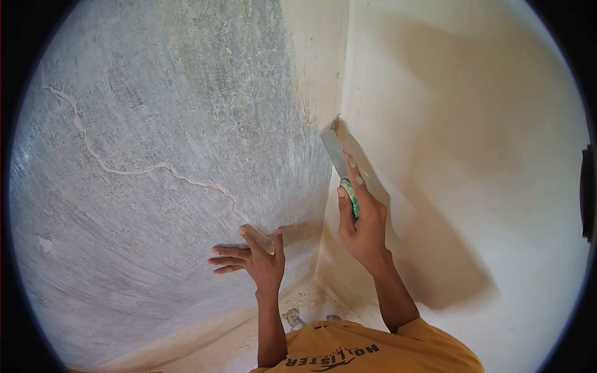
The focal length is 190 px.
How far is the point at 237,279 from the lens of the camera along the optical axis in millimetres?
454

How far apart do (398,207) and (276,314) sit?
0.342m

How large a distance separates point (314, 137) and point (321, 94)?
0.228 ft

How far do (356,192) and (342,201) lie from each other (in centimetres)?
3.4

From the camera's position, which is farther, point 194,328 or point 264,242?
point 194,328

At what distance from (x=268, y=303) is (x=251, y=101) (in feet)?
1.257

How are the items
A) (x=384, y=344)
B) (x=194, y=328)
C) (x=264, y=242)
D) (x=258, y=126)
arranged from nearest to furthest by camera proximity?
1. (x=258, y=126)
2. (x=384, y=344)
3. (x=264, y=242)
4. (x=194, y=328)

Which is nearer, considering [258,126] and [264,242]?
[258,126]

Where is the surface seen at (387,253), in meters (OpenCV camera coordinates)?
(0.142, 0.101, 0.290)

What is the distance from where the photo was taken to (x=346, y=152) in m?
0.248

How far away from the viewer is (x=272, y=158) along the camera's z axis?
247mm

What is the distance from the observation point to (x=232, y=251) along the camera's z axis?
31.7cm

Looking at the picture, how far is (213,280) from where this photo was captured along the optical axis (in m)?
0.369

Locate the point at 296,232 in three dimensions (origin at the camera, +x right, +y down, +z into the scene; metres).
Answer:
(-0.018, 0.099, 0.486)

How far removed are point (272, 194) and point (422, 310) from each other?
0.464 m

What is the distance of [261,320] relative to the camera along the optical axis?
1.181 ft

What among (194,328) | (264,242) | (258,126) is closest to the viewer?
(258,126)

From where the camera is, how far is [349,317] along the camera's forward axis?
128.0cm

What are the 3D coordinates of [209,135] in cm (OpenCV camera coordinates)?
(-9.0, -5.6, 16.3)

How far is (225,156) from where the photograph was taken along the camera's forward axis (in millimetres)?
194

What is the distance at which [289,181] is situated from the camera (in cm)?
30.9

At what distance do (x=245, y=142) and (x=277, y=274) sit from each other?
285 millimetres

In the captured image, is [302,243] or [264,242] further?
[302,243]
